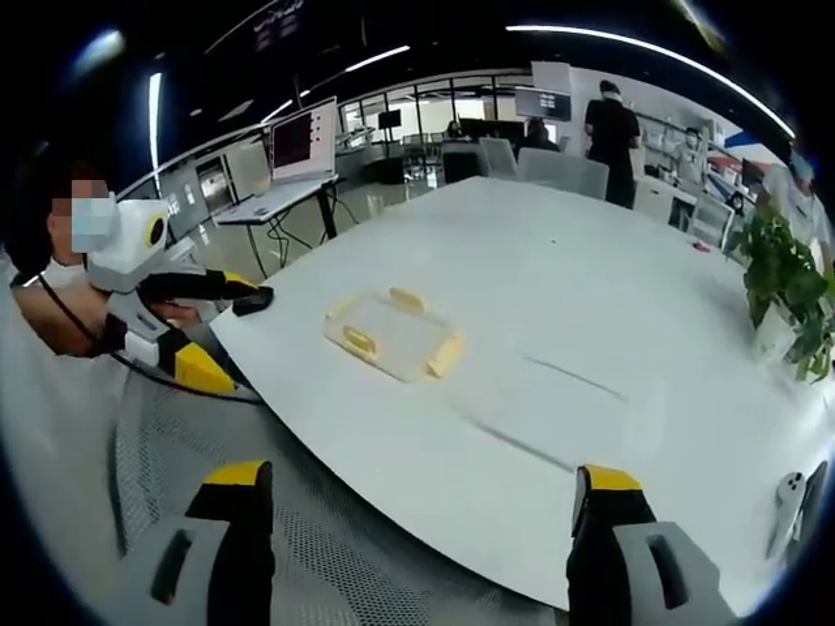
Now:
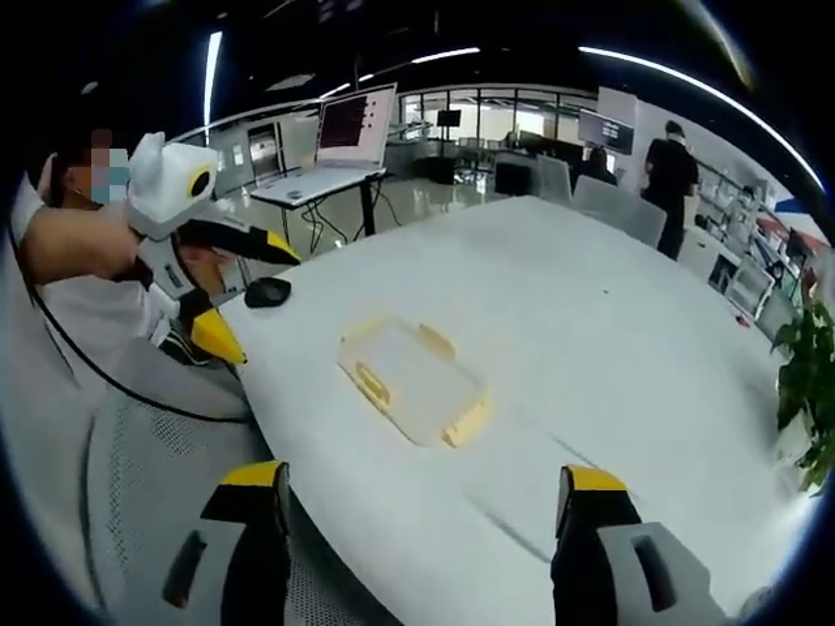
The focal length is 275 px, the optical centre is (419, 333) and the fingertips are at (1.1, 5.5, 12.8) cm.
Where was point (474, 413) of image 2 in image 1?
[447, 346]
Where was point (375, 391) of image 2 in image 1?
[362, 346]
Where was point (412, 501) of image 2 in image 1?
[409, 427]
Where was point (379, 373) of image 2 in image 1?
[363, 330]
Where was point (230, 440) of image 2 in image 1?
[246, 420]
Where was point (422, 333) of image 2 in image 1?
[393, 298]
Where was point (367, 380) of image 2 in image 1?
[354, 339]
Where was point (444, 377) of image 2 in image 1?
[417, 328]
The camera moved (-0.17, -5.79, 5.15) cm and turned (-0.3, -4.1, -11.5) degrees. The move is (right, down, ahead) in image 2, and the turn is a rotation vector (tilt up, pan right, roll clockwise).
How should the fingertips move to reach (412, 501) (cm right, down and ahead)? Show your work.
Match in image 1: (409, 427)
Lens distortion: too large to triangulate
Depth ≈ 20.8 cm
Right of the camera ≈ -0.6 cm
Down from the camera ≈ 14.6 cm
From the fingertips = (right, down, depth) − fingertips = (-0.6, 14.6, 20.8) − (1.1, 5.5, 12.8) = (-1.7, 9.1, 8.0) cm
Is that point where the fingertips would close? no
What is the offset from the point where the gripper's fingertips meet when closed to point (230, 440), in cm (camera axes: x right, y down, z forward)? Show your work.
Match in image 1: (246, 420)
Lens distortion: too large to triangulate
Depth ≈ 22.4 cm
Right of the camera ≈ -20.0 cm
Down from the camera ≈ 11.2 cm
From the fingertips = (right, down, depth) − fingertips = (-20.0, 11.2, 22.4) − (1.1, 5.5, 12.8) = (-21.1, 5.7, 9.6) cm
Is that point where the fingertips would close? no
